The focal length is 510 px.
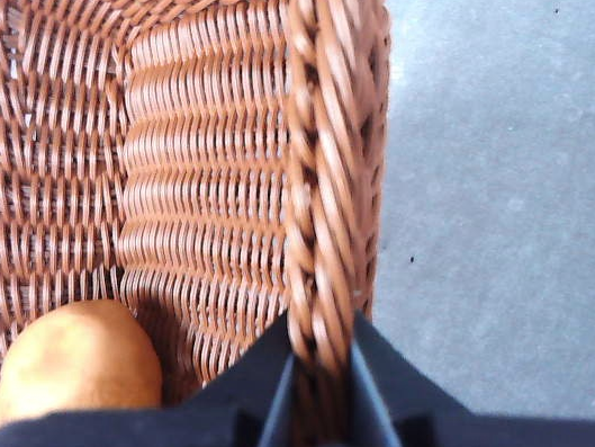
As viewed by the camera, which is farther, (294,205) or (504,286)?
(504,286)

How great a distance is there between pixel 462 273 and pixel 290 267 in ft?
0.93

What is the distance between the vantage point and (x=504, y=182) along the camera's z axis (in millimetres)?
366

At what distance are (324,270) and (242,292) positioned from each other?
7.9cm

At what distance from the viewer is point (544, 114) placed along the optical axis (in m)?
0.37

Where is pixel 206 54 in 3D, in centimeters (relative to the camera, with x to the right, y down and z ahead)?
(-3.5, -6.5, 19.6)

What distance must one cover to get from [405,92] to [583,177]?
6.19 inches

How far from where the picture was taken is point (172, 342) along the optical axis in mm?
191

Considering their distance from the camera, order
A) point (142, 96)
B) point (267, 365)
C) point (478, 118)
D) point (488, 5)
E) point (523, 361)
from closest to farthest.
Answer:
point (267, 365), point (142, 96), point (523, 361), point (478, 118), point (488, 5)

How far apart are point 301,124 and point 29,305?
0.502 ft

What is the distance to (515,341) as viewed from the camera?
0.33m

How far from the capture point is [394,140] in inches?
16.36

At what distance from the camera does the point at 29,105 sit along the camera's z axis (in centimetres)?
21.0

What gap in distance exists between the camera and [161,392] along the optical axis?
0.19 meters

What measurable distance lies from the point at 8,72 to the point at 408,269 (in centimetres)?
27.3

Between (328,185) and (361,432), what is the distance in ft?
0.15

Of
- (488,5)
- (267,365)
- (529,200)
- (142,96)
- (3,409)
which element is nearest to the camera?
(267,365)

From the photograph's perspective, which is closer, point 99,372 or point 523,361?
point 99,372

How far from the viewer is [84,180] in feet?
0.72

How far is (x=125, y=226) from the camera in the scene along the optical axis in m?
0.22

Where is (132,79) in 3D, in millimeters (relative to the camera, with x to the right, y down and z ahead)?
(-71, -62, 223)

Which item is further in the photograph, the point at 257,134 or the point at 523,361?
the point at 523,361

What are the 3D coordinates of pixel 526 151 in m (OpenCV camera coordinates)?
(0.170, -0.053, 0.367)
